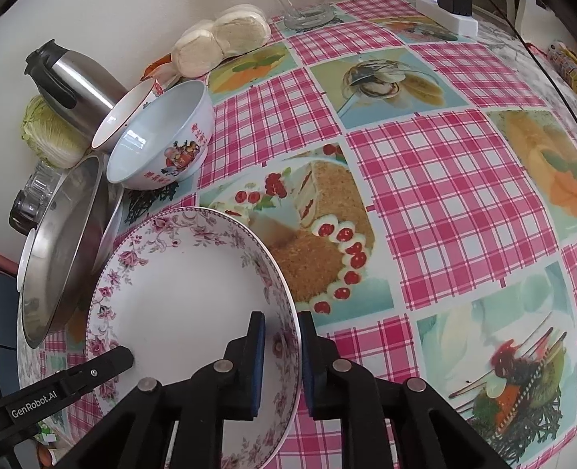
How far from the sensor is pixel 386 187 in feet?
0.459

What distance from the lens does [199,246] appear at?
0.505ft

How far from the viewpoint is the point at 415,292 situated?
0.369 ft

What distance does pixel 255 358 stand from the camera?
8.0cm

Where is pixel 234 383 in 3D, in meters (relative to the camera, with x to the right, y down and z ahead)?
(-0.017, 0.047, 0.067)

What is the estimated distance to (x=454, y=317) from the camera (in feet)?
0.328

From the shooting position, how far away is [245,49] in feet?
0.922

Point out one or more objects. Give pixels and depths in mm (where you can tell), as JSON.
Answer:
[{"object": "steel flask", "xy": [75, 89]}, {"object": "cabbage", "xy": [51, 133]}, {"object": "floral plate", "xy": [187, 302], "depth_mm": 148}, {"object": "red-rimmed bowl", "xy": [127, 113]}, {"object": "checked tablecloth", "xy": [439, 181], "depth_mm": 130}, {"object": "white picture bowl", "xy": [163, 141]}]

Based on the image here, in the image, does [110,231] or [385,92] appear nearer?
[385,92]

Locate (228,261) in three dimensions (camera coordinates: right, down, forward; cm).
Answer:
(-3.6, 1.6, 14.5)

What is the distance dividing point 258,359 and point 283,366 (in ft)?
0.090

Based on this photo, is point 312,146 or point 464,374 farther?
point 312,146

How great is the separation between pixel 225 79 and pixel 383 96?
0.200 metres

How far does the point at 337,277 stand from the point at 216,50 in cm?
34.7

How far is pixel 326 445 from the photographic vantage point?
0.301 ft

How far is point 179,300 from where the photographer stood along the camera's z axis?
5.93 inches

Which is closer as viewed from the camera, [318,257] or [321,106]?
[318,257]

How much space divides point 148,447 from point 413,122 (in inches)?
8.67
